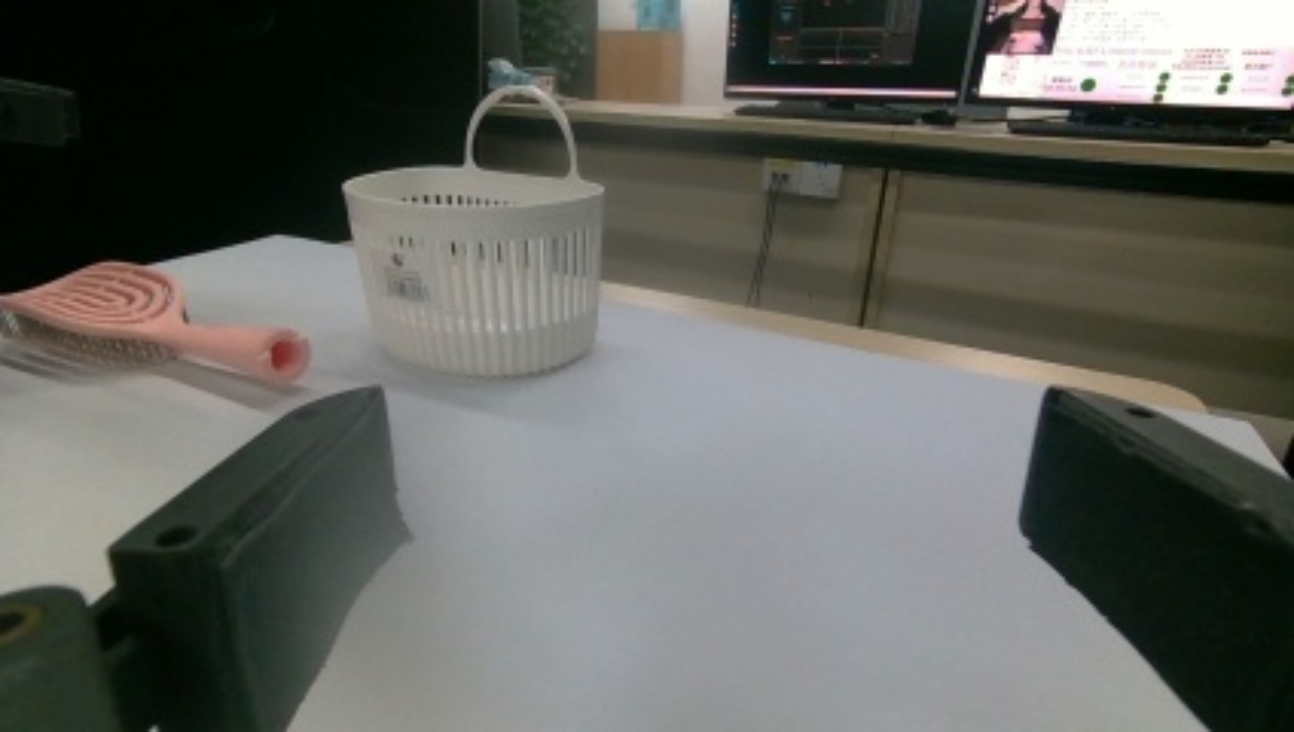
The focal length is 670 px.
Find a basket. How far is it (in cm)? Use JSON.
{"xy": [477, 239], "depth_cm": 34.4}
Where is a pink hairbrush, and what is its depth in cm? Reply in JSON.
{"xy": [105, 312], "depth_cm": 38.1}
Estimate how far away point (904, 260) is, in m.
1.483
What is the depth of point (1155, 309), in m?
1.310
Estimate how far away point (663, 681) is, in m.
0.198
